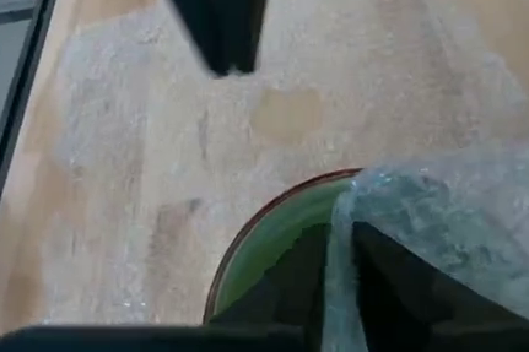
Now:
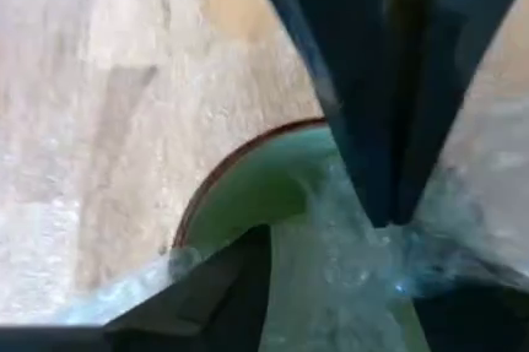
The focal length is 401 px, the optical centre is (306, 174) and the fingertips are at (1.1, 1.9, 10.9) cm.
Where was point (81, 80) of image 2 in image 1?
[135, 223]
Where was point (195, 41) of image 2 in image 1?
[246, 152]
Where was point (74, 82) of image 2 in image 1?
[129, 226]
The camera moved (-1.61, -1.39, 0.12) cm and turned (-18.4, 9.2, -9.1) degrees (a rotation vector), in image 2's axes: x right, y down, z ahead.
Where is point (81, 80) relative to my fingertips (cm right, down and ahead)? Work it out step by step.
Same point in image 1: (135, 223)
Lens distortion: small
Without the rotation = (135, 223) rotated by (18.4, -9.2, 9.1) degrees = (51, 55)
Shift in x = 51 − 81 = -30 px
Pixels from centre = 51 − 306 = -255 px
Depth = (focal length × move right − pixels from centre × move ahead) ÷ shift = (401 × (-1.61) − (-255) × 0.12) ÷ (-30) = (-645.61 − (-30.6)) ÷ (-30) = -615.01 ÷ (-30) = 20.5 cm
Right of the camera = (x − centre x) × depth ÷ focal length = (81 − 306) × 20.5 ÷ 401 = -11.5 cm
Down from the camera = (y − centre y) × depth ÷ focal length = (80 − 174) × 20.5 ÷ 401 = -4.8 cm
From the fingertips = (right, down, depth) − fingertips = (-11.5, -4.8, 20.5) − (1.1, 1.9, 10.9) = (-12.6, -6.7, 9.6) cm
Would closing now pinch that exact spot? no
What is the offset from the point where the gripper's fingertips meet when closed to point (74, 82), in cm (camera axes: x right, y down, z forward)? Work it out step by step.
Same point in image 1: (129, 226)
Lens distortion: small
Without the rotation = (129, 226) rotated by (18.4, -9.2, 9.1) degrees = (44, 57)
Shift in x = 44 − 74 = -30 px
Pixels from centre = 44 − 306 = -262 px
Depth = (focal length × move right − pixels from centre × move ahead) ÷ shift = (401 × (-1.61) − (-262) × 0.12) ÷ (-30) = (-645.61 − (-31.44)) ÷ (-30) = -614.17 ÷ (-30) = 20.5 cm
Right of the camera ≈ -12.0 cm
Down from the camera ≈ -4.8 cm
From the fingertips = (right, down, depth) − fingertips = (-12.0, -4.8, 20.5) − (1.1, 1.9, 10.9) = (-13.1, -6.7, 9.6) cm
Would closing now pinch that exact spot? no
